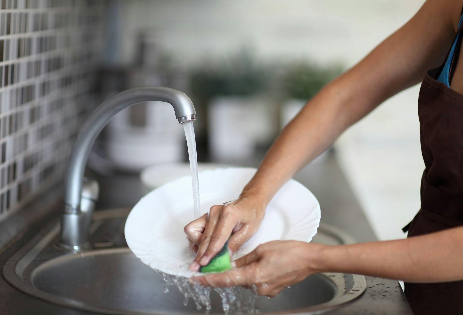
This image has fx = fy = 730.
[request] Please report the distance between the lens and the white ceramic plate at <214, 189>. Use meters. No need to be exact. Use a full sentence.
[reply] The camera depth at the white ceramic plate at <214, 189> is 1.06 m.
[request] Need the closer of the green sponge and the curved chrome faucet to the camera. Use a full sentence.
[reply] Of the green sponge and the curved chrome faucet, the one in front from the camera's view is the green sponge.
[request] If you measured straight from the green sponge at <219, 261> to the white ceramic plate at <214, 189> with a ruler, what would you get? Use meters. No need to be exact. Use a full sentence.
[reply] The distance from the green sponge at <219, 261> to the white ceramic plate at <214, 189> is 0.23 m.
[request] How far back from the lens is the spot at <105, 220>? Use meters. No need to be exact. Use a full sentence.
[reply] Seen from the camera, the spot at <105, 220> lies at a depth of 1.24 m.
